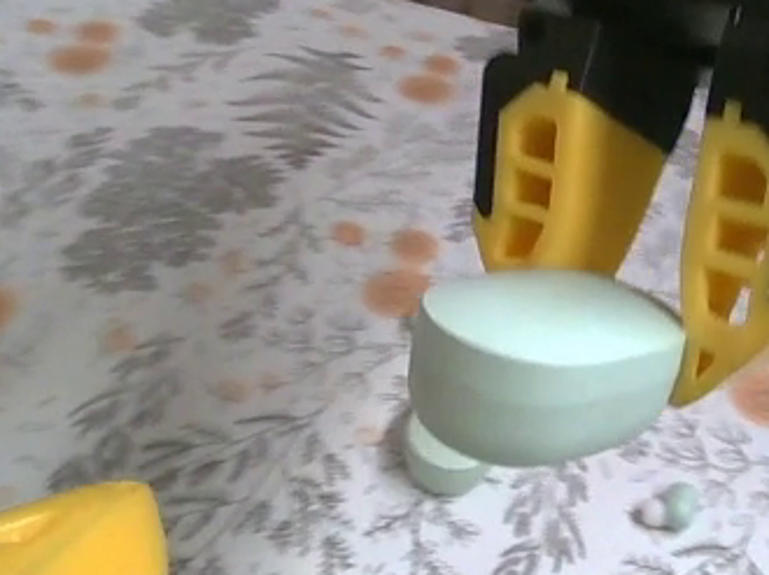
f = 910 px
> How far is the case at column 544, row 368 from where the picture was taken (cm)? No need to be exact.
16cm
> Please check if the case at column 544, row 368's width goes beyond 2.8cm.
yes
